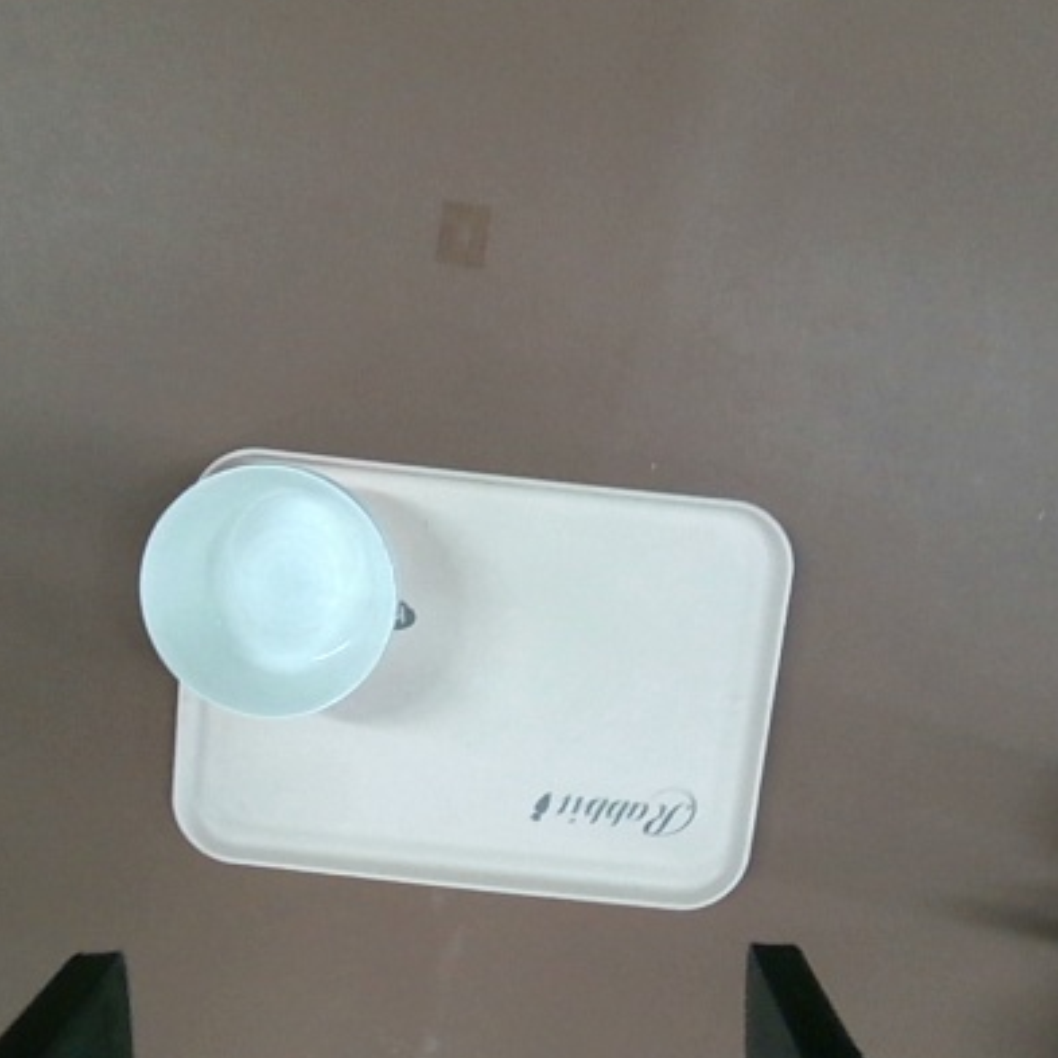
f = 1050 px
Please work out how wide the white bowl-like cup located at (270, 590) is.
About 115mm
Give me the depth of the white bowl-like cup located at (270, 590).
About 521mm
